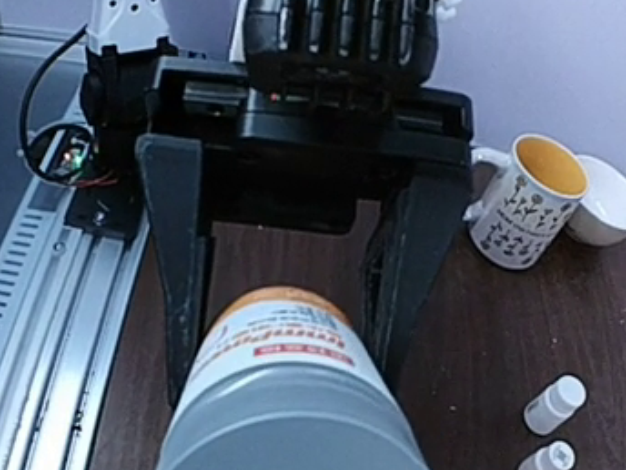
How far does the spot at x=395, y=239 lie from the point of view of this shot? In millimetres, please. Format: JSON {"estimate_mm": 173}
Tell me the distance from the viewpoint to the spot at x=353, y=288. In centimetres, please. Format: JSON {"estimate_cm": 57.0}
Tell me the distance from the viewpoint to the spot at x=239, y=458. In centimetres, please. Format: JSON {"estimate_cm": 8.7}
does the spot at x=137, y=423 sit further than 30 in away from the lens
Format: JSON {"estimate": false}
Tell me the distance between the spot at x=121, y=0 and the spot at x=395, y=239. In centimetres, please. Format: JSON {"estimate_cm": 37.8}
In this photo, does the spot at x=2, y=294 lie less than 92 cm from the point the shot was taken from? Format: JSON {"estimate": true}
